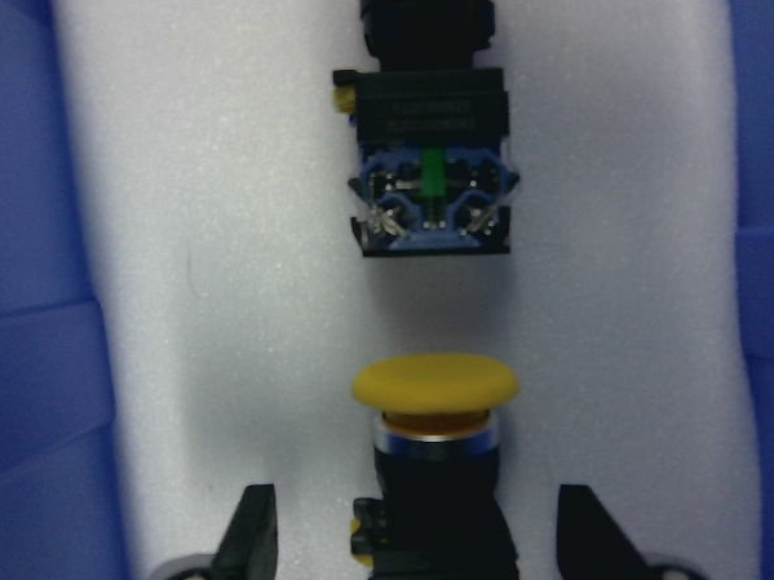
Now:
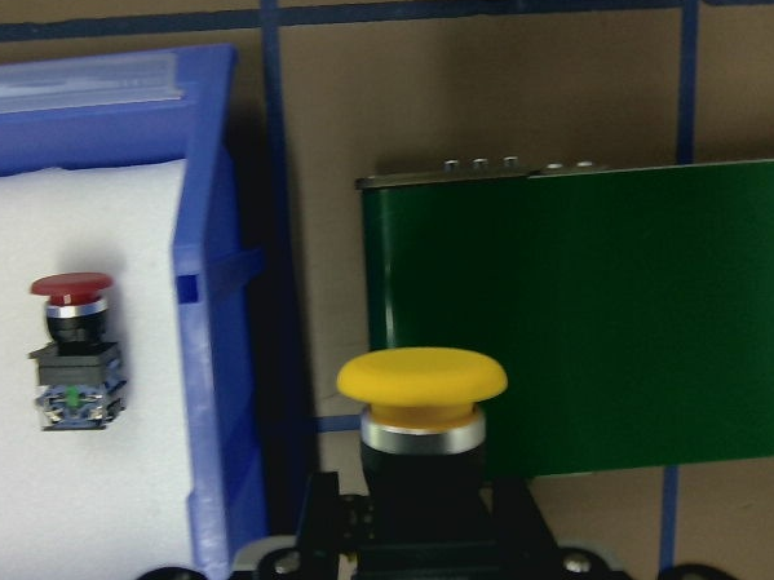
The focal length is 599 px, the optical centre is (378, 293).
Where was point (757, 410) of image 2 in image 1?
out of view
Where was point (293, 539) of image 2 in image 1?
on the gripper
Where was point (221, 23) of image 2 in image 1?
out of view
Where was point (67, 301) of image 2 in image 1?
out of view
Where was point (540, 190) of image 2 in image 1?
out of view
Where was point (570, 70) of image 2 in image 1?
out of view
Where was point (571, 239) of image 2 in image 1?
out of view
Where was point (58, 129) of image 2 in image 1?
out of view
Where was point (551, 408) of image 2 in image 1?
out of view
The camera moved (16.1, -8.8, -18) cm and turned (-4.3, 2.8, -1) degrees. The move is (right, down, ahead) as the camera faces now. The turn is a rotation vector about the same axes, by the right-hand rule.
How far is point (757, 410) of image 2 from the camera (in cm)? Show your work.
Same point in image 1: out of view, so can't triangulate
Depth by eye ≈ 30.9 cm
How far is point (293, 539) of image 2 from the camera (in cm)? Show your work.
Same point in image 1: it moves with the camera, so can't triangulate
Depth by eye ≈ 12.2 cm
